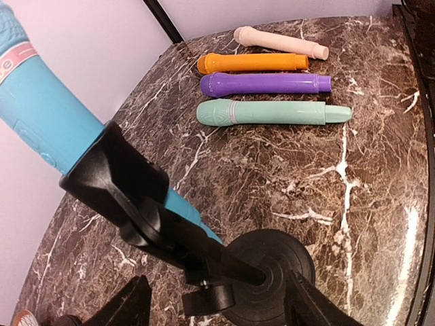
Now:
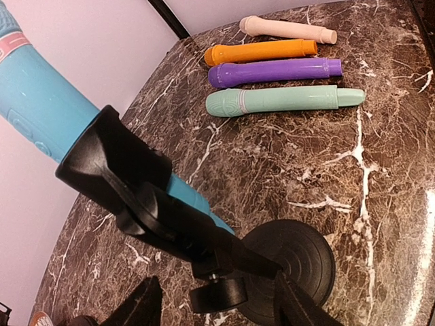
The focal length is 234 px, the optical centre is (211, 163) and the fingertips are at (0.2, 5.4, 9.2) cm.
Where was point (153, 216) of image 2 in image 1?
[155, 230]
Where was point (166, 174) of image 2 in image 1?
[163, 189]
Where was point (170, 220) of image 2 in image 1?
[170, 233]
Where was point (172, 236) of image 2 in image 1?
[171, 247]
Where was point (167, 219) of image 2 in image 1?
[168, 232]
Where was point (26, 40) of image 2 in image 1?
[34, 51]
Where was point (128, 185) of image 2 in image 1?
[131, 199]
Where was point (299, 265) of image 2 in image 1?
[281, 273]
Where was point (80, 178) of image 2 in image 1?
[84, 190]
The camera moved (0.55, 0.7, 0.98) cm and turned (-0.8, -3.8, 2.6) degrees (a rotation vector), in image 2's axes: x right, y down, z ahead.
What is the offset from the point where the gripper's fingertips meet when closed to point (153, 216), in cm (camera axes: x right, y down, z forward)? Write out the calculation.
Same point in image 1: (155, 230)
Lens distortion: small
Without the rotation = (155, 230) rotated by (0.8, 3.8, -2.6) degrees = (174, 228)
Parallax in x = 174 − 153 = 21 px
Pixels from centre = 174 − 211 = -37 px
Depth = (focal length × move right − pixels from centre × move ahead) ÷ parallax = (234 × 0.55 − (-37) × 0.98) ÷ 21 = (128.7 − (-36.26)) ÷ 21 = 164.96 ÷ 21 = 7.9 cm
Right of the camera ≈ -2.1 cm
Down from the camera ≈ 1.9 cm
From the fingertips = (right, down, depth) − fingertips = (-2.1, 1.9, 7.9) − (0.2, 5.4, 9.2) = (-2.3, -3.5, -1.3) cm
If I closed now, would that point be between the fingertips? no
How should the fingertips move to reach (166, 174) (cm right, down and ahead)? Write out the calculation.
Same point in image 1: (163, 189)
Lens distortion: small
Without the rotation = (163, 189) rotated by (0.8, 3.8, -2.6) degrees = (180, 187)
Parallax in x = 180 − 166 = 14 px
Pixels from centre = 180 − 211 = -31 px
Depth = (focal length × move right − pixels from centre × move ahead) ÷ parallax = (234 × 0.55 − (-31) × 0.98) ÷ 14 = (128.7 − (-30.38)) ÷ 14 = 159.08 ÷ 14 = 11.4 cm
Right of the camera = (x − centre x) × depth ÷ focal length = (166 − 211) × 11.4 ÷ 234 = -2.2 cm
Down from the camera = (y − centre y) × depth ÷ focal length = (174 − 163) × 11.4 ÷ 234 = 0.5 cm
From the fingertips = (right, down, depth) − fingertips = (-2.2, 0.5, 11.4) − (0.2, 5.4, 9.2) = (-2.4, -4.9, 2.2) cm
If I closed now, would that point be between the fingertips? no
